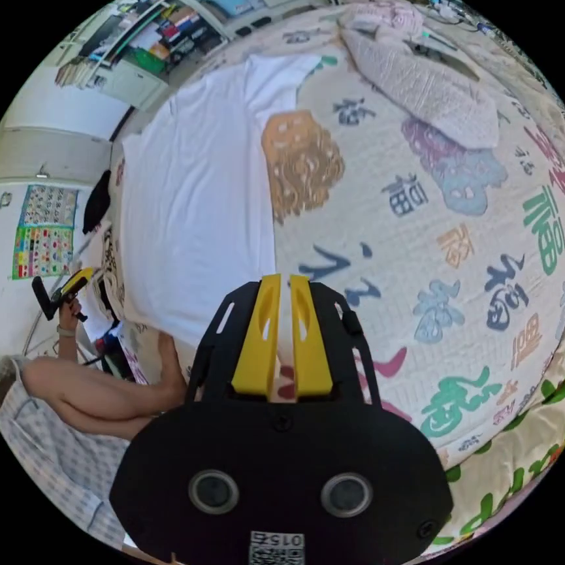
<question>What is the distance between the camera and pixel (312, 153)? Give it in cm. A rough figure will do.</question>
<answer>Pixel (312, 153) sits 22 cm from the camera.</answer>
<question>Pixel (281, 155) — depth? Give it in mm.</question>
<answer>Seen from the camera, pixel (281, 155) lies at a depth of 239 mm.</answer>
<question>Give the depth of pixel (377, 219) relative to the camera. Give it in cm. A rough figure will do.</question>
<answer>Seen from the camera, pixel (377, 219) lies at a depth of 20 cm.</answer>
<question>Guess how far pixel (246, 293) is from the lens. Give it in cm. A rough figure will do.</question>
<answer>Relative to the camera, pixel (246, 293) sits at a depth of 10 cm.</answer>
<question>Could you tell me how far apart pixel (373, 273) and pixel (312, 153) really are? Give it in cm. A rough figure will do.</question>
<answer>The segment joining pixel (373, 273) and pixel (312, 153) has a length of 19 cm.</answer>
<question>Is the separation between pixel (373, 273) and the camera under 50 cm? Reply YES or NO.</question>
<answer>YES</answer>
